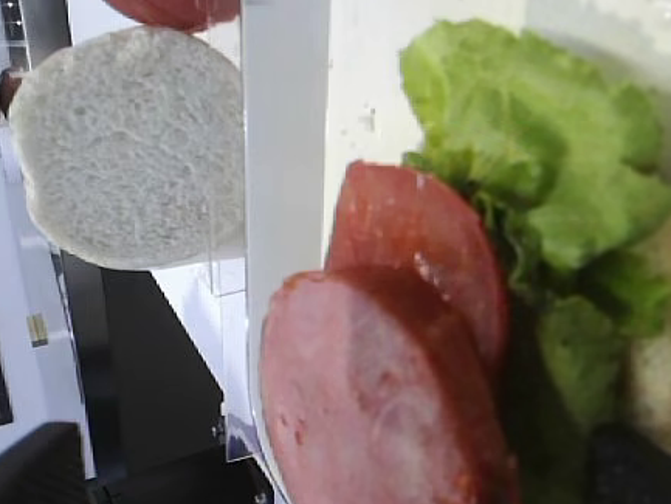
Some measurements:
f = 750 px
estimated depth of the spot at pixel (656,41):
12cm
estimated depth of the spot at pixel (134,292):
81cm
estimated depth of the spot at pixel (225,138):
26cm
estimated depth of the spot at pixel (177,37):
25cm
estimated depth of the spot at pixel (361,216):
15cm
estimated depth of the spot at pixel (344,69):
22cm
